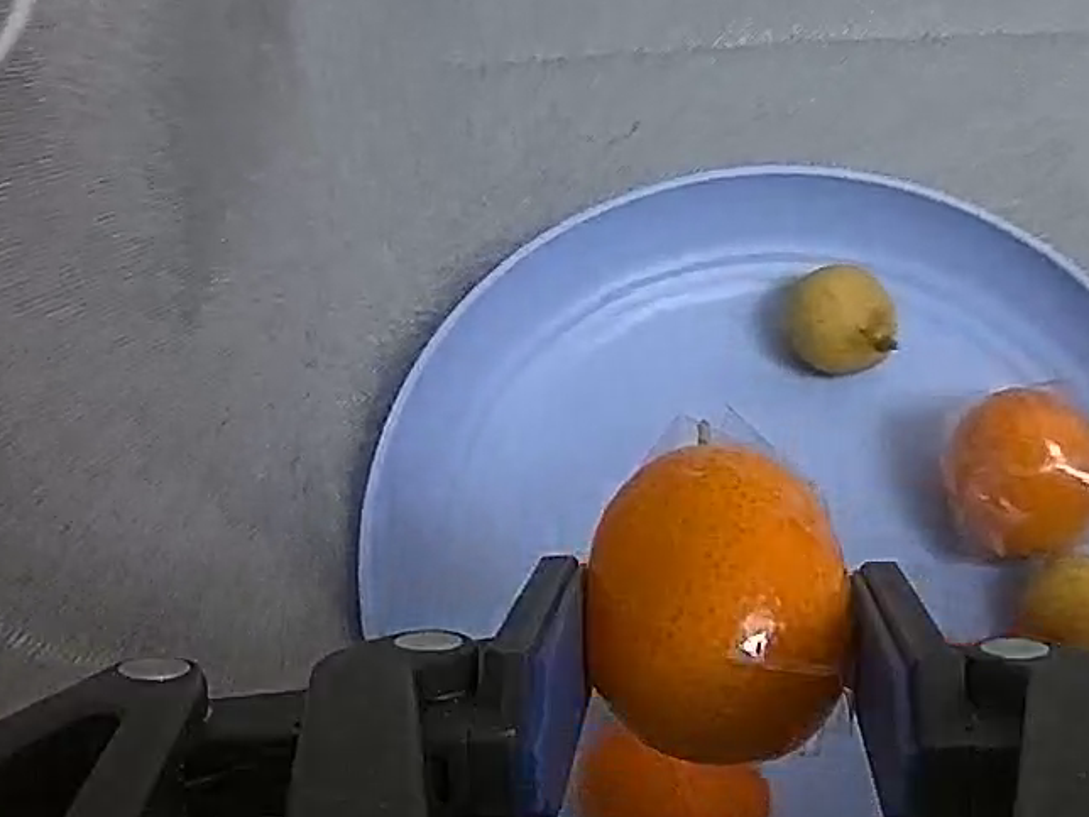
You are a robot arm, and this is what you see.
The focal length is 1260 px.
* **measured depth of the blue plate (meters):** 0.31
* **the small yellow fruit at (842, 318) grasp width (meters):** 0.03
